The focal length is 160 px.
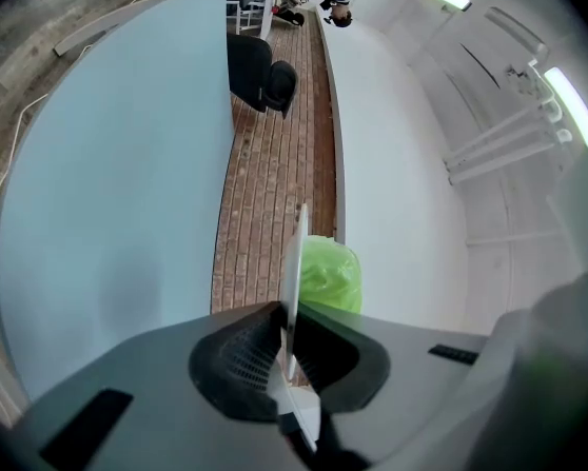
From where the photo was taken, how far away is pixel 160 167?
24.0cm

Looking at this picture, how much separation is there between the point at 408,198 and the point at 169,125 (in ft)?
4.24

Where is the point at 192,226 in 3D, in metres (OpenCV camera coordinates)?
(-0.329, -0.028, 0.457)

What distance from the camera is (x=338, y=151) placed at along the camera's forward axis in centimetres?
90.3

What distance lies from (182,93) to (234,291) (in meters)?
0.81

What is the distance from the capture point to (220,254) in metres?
0.76

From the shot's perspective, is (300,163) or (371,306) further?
(300,163)

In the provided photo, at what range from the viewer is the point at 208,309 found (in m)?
0.68

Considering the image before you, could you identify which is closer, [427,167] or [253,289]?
[253,289]

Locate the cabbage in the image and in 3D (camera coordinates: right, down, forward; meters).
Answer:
[332, 274], at (0.029, 0.029, 0.116)

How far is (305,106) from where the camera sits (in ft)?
3.25

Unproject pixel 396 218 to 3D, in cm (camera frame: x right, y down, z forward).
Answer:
(65.2, -10.0, 91.4)

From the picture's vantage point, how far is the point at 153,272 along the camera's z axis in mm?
258

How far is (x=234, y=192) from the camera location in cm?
80.3

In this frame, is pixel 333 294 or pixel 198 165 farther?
pixel 198 165

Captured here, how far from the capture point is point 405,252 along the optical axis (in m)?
0.91

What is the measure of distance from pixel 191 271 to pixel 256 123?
37.38 inches

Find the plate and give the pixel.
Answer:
(293, 259)

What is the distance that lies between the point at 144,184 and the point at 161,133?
0.358 feet
